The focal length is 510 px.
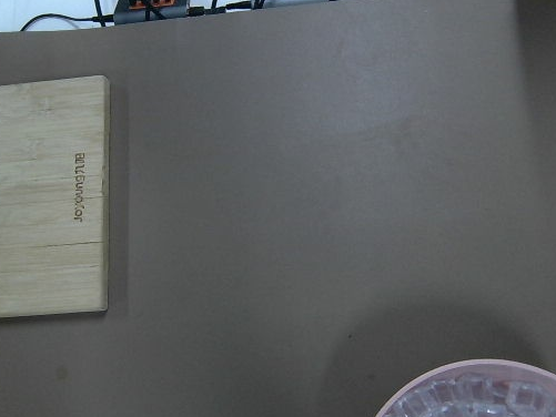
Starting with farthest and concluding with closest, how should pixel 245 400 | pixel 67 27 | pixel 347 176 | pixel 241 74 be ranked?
1. pixel 67 27
2. pixel 241 74
3. pixel 347 176
4. pixel 245 400

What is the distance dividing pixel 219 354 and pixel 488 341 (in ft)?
0.791

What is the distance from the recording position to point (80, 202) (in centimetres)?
49.7

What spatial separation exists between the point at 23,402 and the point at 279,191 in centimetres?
31.1

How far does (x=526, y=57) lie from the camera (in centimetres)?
51.5

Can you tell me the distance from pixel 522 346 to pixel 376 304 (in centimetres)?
13.0

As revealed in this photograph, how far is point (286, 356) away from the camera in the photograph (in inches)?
18.20

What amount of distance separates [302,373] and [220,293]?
0.344 ft

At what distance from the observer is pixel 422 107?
511mm

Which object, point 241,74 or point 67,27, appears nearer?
point 241,74

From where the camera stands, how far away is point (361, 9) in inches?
21.34

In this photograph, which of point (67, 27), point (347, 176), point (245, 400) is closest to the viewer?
point (245, 400)

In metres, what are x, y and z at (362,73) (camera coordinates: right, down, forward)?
(0.085, -0.136, 0.524)

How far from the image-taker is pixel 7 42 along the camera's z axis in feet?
1.844

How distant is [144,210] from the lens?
1.662 feet

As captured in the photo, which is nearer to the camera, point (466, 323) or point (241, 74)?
point (466, 323)

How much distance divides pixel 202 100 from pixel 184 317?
22.1 centimetres

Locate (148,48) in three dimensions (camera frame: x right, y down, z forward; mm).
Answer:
(-139, -171, 551)

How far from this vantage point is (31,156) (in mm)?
513

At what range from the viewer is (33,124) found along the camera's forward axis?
1.710 feet

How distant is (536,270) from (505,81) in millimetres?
186

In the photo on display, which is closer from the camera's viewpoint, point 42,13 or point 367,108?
point 367,108

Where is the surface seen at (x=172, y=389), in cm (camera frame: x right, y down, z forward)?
(-9.6, 16.6, 46.2)
